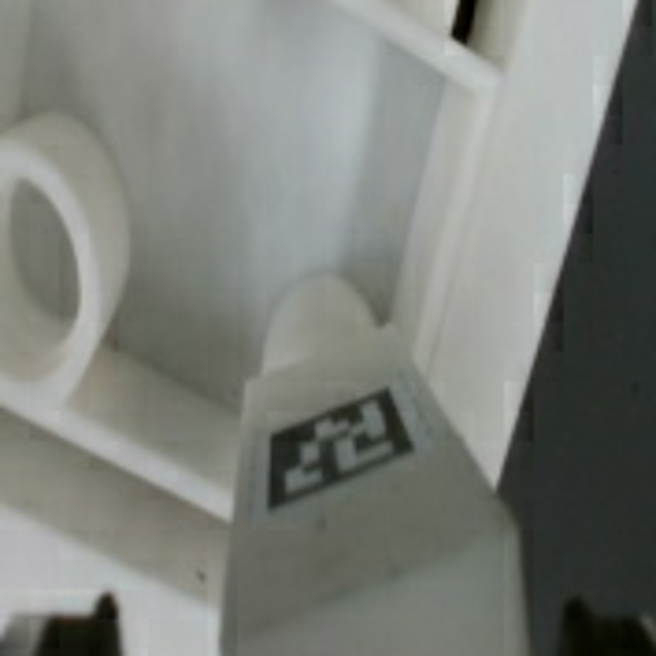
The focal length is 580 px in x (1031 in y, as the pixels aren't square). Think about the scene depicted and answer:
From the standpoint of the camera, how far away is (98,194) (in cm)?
12.8

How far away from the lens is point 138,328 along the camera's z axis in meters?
0.148

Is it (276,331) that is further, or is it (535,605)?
(535,605)

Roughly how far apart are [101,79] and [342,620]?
106 mm

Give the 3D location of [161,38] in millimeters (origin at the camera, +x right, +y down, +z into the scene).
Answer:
(-39, -38, 136)

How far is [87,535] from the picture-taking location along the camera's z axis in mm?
139

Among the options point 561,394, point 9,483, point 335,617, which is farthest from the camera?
point 561,394

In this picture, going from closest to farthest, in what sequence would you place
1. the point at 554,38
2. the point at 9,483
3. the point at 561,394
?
the point at 554,38 → the point at 9,483 → the point at 561,394

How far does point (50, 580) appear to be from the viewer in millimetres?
134

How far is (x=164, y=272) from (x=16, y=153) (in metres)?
0.039

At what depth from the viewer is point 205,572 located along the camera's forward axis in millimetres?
147

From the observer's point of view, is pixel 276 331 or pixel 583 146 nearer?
pixel 583 146

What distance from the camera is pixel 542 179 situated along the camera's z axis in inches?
4.77

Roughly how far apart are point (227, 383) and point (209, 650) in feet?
0.124

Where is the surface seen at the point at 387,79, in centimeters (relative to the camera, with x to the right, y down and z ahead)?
(1.4, -3.4, 14.2)

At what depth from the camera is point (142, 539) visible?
14.5cm

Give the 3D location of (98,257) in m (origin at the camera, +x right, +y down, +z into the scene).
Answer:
(-0.048, -0.008, 0.121)

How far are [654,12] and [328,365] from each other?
0.318 ft

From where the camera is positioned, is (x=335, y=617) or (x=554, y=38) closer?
(x=335, y=617)

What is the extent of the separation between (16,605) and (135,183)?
0.204 feet

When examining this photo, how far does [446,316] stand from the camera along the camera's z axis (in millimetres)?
125

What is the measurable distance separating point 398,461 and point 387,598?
19mm

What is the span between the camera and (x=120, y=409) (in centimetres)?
13.4
